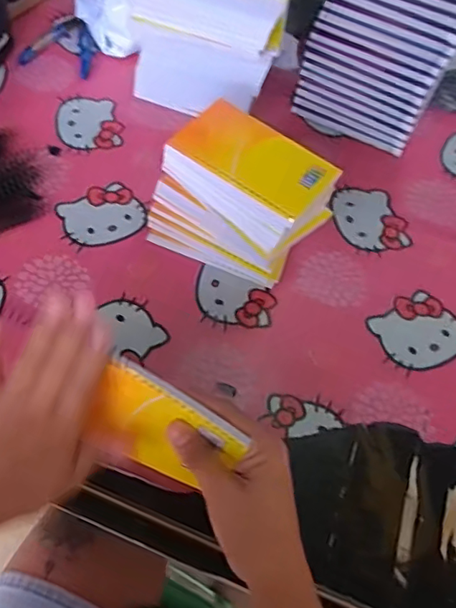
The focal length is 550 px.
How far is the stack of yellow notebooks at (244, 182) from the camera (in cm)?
49.4
